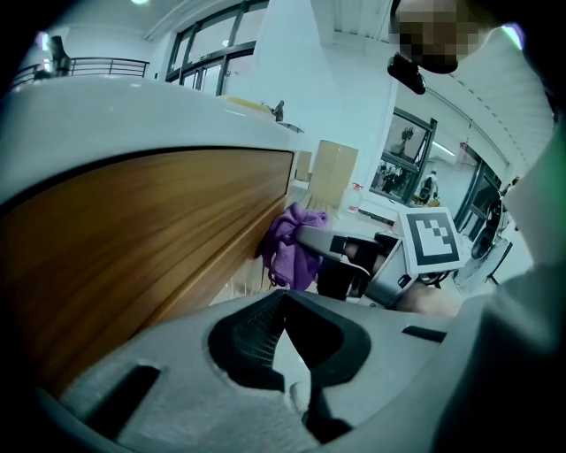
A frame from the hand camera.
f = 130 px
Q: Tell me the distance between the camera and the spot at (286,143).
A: Around 14.8 cm.
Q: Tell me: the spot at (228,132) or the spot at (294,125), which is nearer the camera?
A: The spot at (228,132).
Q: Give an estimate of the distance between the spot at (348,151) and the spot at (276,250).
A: Around 221.4 cm.
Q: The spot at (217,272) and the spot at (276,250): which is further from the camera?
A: The spot at (276,250).
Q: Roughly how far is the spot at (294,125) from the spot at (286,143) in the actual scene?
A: Around 158.2 cm.
